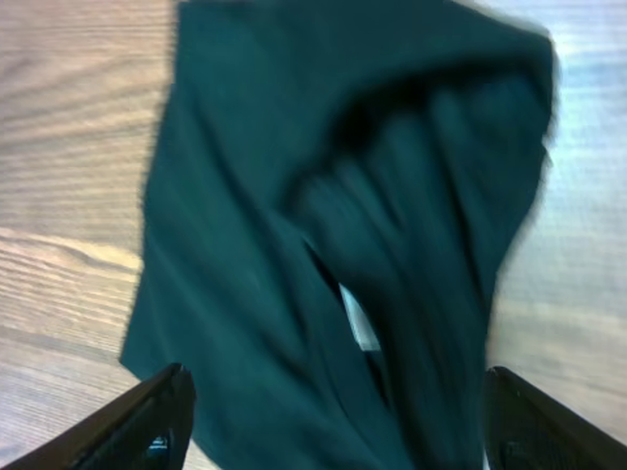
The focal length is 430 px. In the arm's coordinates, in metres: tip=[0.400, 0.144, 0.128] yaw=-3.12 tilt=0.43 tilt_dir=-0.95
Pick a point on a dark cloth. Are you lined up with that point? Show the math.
Dark cloth: pixel (345, 169)
Going straight down, the gripper lands at: (398, 280)
Offset right in the image: about -0.030 m
Offset up in the image: about 0.059 m
Image right, in the arm's axes = (cos(yaw), sin(yaw)) = (cos(-3.12), sin(-3.12)) = (-1.000, -0.022)
Image up, in the arm's axes = (-sin(yaw), cos(yaw)) = (0.022, -1.000)
Move = offset right * image right + offset up * image up = -0.030 * (-1.000, -0.022) + 0.059 * (0.022, -1.000) = (0.031, -0.058) m
Goal = tip + move = (0.400, 0.144) + (0.031, -0.058) = (0.431, 0.086) m
Distance to move = sqrt(0.031^2 + (-0.058)^2) = 0.066 m
Lined up (within 0.02 m)? 0.066 >= 0.02, so no
